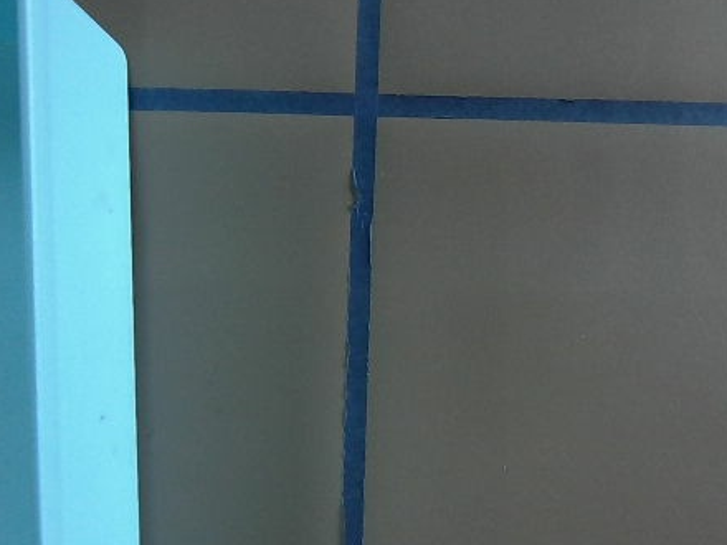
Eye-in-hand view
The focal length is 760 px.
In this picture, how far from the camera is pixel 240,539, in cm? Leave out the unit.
35.4
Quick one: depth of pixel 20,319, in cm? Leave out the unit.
35.4
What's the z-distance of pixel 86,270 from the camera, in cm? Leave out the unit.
29.1
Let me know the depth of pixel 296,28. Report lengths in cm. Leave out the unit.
34.2
